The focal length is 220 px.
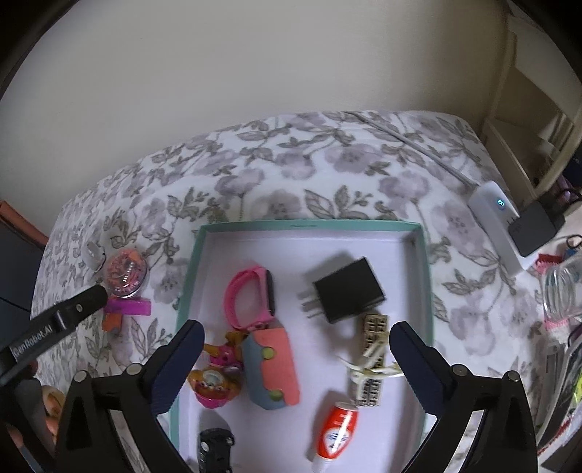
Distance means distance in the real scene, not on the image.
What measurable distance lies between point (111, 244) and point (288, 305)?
0.35 meters

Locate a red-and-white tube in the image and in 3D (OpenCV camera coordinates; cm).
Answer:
[336,429], at (3.3, 13.8, 13.8)

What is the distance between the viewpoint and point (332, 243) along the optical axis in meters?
0.22

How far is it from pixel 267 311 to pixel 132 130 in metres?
0.50

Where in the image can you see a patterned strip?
[370, 364]

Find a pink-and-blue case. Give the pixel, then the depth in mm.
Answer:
(271, 368), 164 mm

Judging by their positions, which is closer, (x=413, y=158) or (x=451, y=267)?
(x=451, y=267)

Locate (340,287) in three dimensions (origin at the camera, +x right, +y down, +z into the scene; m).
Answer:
(0.037, 0.025, 0.178)

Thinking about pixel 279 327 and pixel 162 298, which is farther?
pixel 162 298

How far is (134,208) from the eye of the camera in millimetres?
323

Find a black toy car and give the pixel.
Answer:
(215,449)

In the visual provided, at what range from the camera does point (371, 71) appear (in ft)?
0.86

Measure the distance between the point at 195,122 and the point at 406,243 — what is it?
42.3 cm

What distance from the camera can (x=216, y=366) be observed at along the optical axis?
0.17 meters

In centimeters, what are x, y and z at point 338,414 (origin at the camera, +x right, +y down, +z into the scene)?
(3.4, 12.6, 14.4)

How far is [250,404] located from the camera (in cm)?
17.5

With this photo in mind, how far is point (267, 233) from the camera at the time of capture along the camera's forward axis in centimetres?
23.2

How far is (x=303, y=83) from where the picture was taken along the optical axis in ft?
0.96

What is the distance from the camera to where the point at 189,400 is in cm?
18.3

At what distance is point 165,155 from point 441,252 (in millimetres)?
490

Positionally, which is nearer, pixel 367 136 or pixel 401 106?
pixel 367 136
